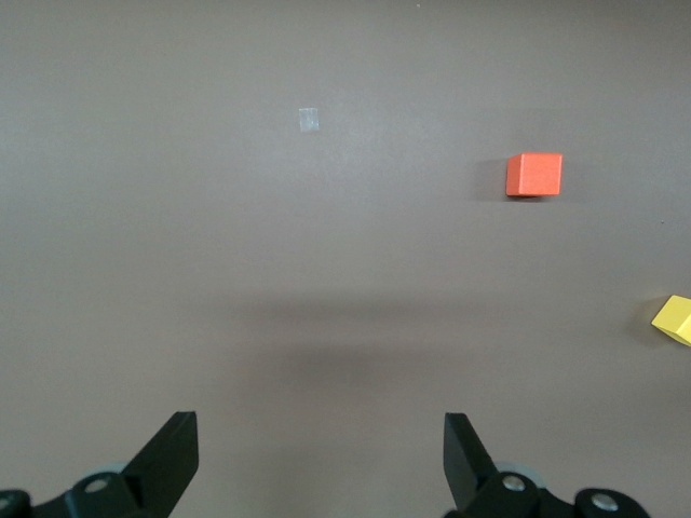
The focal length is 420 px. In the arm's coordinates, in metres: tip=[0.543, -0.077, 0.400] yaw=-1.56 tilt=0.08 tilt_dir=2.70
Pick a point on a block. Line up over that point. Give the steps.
Block: at (533, 173)
Spot straight below the gripper: (351, 262)
Offset right in the image ≈ 0.221 m
Offset up in the image ≈ 0.113 m
Image right, in the arm's axes = (cos(yaw), sin(yaw)) = (cos(-1.56), sin(-1.56)) = (0.011, -1.000)
Image up, in the arm's axes = (-sin(yaw), cos(yaw)) = (1.000, 0.011)
Move = offset right × image right + offset up × image up = 0.221 × (0.011, -1.000) + 0.113 × (1.000, 0.011) = (0.115, -0.220) m
Goal = tip + move = (0.543, -0.077) + (0.115, -0.220) = (0.658, -0.297) m
Distance to move = √(0.115² + (-0.220)²) = 0.248 m
Lined up before the move (within 0.02 m)? 0.248 ≥ 0.02, so no
